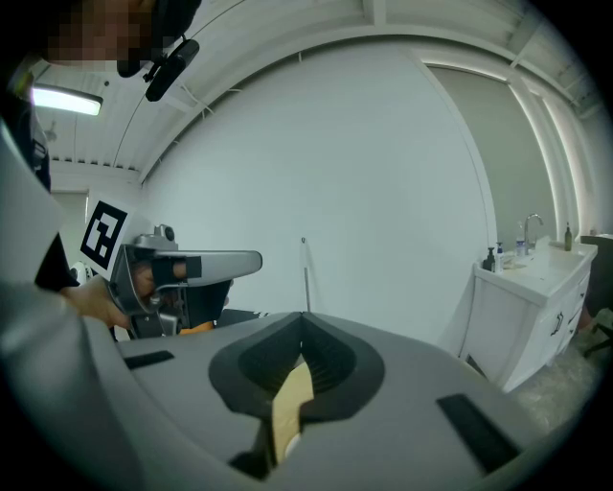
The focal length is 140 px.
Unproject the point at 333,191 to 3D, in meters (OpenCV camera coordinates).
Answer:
(0.156, -0.287, 0.761)

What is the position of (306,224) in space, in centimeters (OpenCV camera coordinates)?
(0.9, -10.7, 83.0)

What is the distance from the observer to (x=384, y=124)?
0.62 metres

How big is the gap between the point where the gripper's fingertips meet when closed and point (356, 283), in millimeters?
743

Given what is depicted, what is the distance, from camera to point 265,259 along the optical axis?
0.94 m

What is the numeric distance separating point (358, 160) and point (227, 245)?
3.517 feet

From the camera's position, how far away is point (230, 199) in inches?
39.46

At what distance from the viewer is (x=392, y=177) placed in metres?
0.65

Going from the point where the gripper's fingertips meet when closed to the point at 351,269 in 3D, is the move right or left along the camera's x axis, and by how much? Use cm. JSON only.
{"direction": "right", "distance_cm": 26.5}

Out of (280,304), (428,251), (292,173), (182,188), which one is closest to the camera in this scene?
(428,251)

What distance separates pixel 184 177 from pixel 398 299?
2.16 meters

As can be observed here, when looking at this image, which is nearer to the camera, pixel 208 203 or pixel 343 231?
pixel 343 231

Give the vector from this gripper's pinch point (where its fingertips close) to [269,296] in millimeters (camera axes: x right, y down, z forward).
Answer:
(-244, 322, 854)

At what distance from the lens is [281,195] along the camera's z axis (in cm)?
86.6

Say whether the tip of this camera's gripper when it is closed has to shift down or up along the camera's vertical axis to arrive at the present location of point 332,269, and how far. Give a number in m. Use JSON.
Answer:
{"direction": "down", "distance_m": 0.099}

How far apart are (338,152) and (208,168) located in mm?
1127

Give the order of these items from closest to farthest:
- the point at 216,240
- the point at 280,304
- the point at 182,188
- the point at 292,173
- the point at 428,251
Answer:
the point at 428,251
the point at 292,173
the point at 280,304
the point at 216,240
the point at 182,188

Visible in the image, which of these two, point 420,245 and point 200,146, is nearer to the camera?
point 420,245

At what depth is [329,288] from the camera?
2.687 ft

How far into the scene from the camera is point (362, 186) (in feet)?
2.33

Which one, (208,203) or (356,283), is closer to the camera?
(356,283)

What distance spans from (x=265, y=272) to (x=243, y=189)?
61.2 cm

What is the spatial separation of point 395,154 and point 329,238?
0.59 meters

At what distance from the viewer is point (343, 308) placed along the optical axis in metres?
0.80

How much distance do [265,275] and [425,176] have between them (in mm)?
1130

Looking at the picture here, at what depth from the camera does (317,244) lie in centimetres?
82.1

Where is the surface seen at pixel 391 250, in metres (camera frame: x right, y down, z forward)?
(0.451, 0.039, 0.692)
